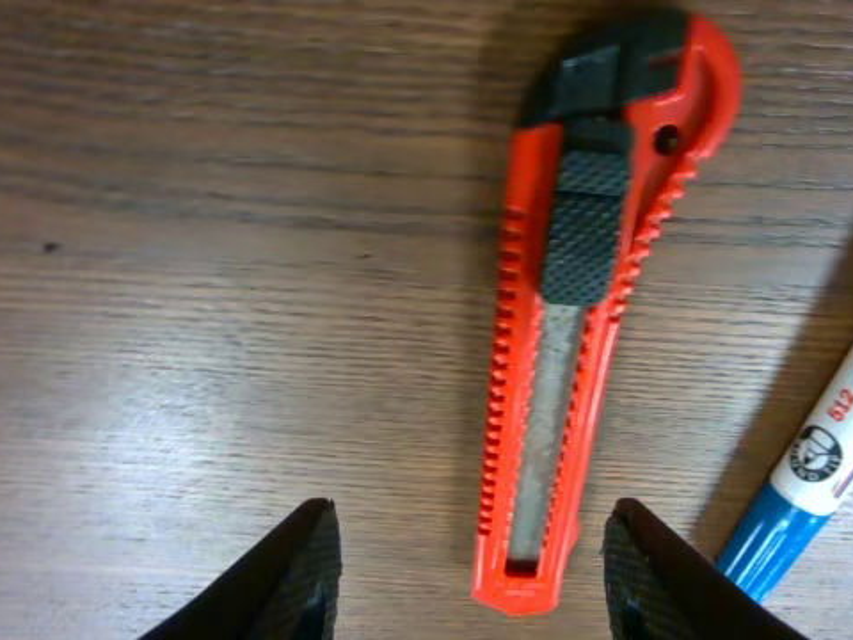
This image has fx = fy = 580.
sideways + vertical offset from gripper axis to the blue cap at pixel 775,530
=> You'd move 0.072 metres to the right and 0.034 metres down.
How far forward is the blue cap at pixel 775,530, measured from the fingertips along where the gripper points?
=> Around 0.031 metres forward.
